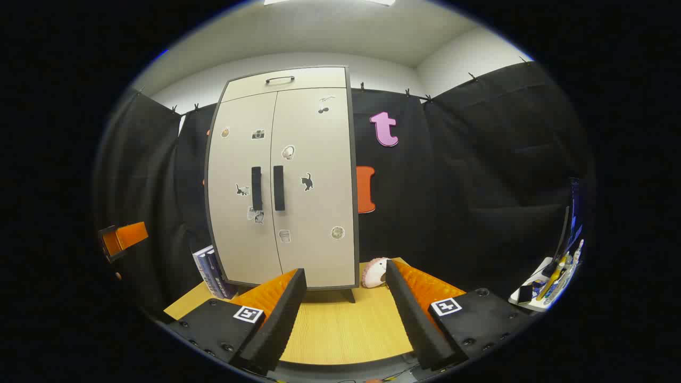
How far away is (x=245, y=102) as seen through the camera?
19.68 inches

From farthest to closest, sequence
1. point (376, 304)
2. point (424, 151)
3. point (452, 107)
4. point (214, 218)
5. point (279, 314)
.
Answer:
point (424, 151), point (452, 107), point (376, 304), point (214, 218), point (279, 314)

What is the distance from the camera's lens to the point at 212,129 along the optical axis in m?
0.483

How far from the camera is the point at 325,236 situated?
55.2 centimetres

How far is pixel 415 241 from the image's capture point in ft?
4.085

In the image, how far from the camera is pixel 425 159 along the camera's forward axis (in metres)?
1.204

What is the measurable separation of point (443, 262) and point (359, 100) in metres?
1.546

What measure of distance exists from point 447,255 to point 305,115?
125.0 centimetres

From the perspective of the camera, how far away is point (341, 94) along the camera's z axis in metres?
0.534

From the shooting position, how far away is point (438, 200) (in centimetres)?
110.1

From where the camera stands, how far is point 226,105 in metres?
0.489

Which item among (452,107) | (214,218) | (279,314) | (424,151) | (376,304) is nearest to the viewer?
(279,314)

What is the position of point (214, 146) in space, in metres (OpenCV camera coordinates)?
(-0.487, -0.216, 0.493)

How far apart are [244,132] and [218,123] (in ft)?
0.515

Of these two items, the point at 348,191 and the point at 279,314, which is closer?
the point at 279,314

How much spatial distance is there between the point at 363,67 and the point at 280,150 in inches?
69.33

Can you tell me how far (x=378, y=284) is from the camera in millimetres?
738

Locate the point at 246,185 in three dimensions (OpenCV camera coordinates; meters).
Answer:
(-0.326, -0.038, 0.516)

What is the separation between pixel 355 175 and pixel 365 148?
0.739 meters

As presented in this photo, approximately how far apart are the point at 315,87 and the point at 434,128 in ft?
3.286

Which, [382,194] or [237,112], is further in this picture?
[382,194]

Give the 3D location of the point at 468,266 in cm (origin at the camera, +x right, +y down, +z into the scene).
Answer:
(80.4, 50.9, 76.1)

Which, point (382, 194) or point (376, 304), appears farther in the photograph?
point (382, 194)
